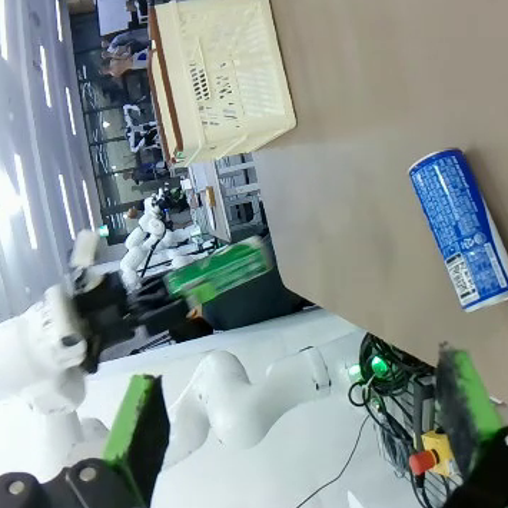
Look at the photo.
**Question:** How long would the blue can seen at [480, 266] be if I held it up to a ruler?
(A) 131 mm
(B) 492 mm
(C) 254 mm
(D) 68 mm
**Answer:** A

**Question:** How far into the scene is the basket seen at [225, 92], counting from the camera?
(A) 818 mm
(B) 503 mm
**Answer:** A

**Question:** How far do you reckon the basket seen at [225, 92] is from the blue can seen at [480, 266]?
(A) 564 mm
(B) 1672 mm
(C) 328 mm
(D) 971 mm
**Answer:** A

